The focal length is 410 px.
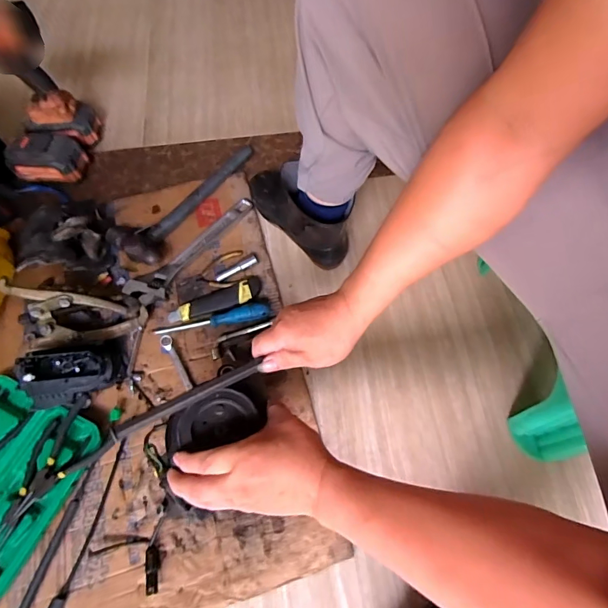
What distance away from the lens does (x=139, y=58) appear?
1.054 meters

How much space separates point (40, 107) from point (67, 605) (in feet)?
2.734

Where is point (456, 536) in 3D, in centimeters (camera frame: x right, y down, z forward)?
(11.0, 16.4, 30.1)

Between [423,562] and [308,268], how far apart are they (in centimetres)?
51.8

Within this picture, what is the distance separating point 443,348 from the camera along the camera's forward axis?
2.262ft

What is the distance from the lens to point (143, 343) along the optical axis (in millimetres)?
711

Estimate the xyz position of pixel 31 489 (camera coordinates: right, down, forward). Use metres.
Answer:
(-0.379, 0.256, 0.612)

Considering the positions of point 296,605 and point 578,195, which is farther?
point 296,605

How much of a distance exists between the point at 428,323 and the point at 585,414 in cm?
39.2

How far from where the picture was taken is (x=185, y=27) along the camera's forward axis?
3.732ft

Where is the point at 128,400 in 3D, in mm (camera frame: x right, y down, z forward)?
(-273, 146, 667)

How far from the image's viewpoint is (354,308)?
0.409 metres

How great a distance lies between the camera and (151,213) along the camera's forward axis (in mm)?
809

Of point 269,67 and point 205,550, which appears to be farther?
point 269,67

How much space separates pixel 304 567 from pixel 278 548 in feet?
0.137

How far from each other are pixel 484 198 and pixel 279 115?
723mm

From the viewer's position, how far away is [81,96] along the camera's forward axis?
0.929 meters

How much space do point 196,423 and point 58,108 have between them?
0.728 m

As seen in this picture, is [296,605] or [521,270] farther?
[296,605]

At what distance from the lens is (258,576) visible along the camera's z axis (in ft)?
1.903

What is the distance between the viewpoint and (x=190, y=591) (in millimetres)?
578

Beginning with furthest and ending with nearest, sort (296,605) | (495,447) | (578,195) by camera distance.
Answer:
(495,447) > (296,605) > (578,195)

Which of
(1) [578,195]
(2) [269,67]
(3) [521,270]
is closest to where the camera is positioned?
(1) [578,195]
